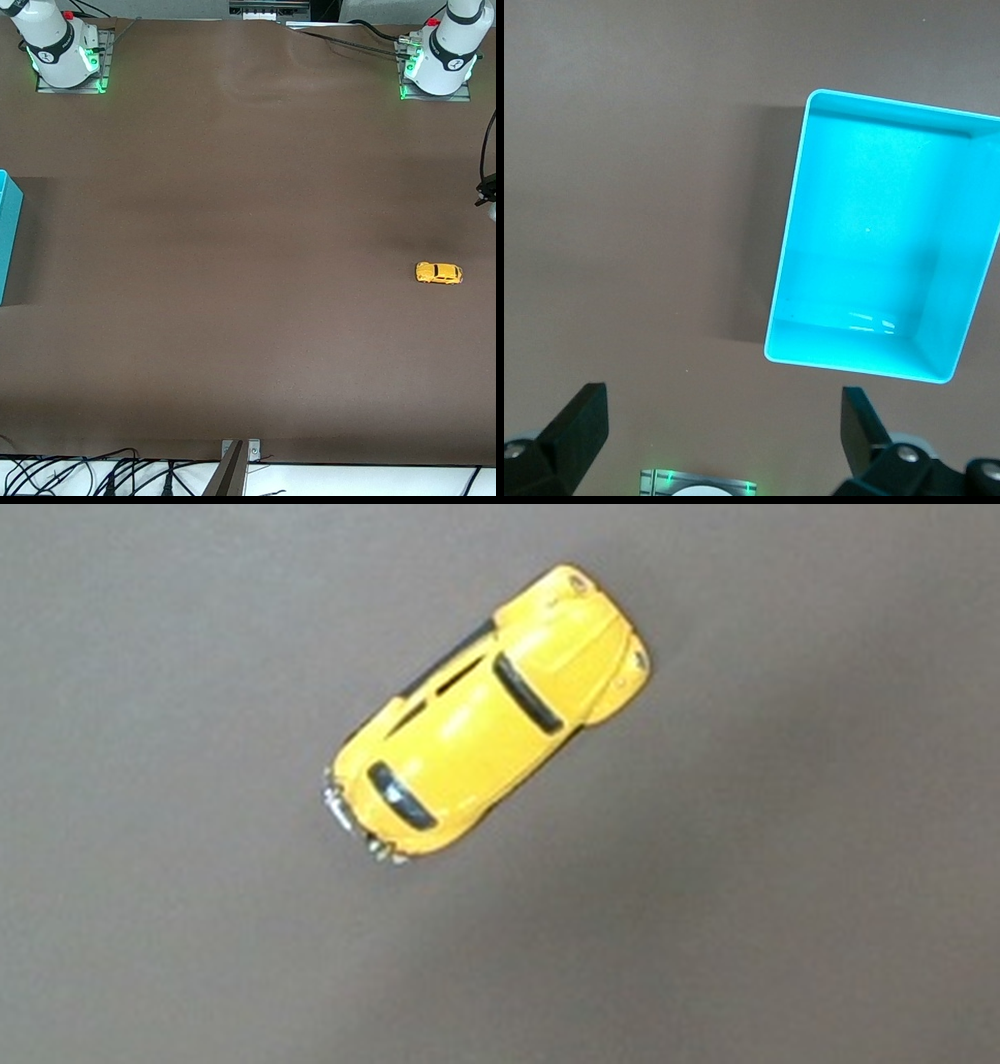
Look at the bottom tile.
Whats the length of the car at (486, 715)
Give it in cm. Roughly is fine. 11
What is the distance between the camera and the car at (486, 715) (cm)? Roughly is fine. 39
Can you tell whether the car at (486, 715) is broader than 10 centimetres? no
